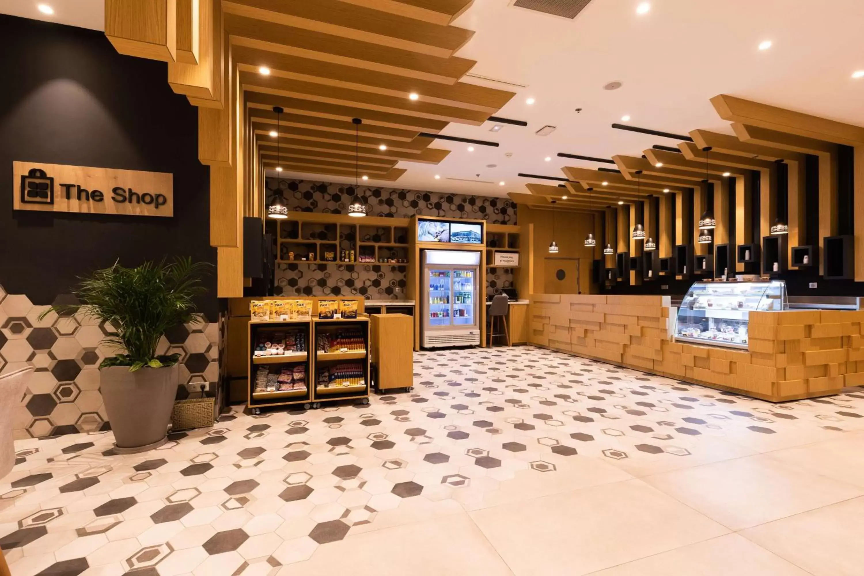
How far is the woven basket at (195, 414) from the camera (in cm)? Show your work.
Edge pixels: (171, 415), (215, 415)
Actual size ~ 38.6 cm
Apparent size = 215 - 171 = 44 px
Focal length ~ 400 px
Depth = focal length * actual size / apparent size = 400 * 38.6 / 44 = 350.9 cm
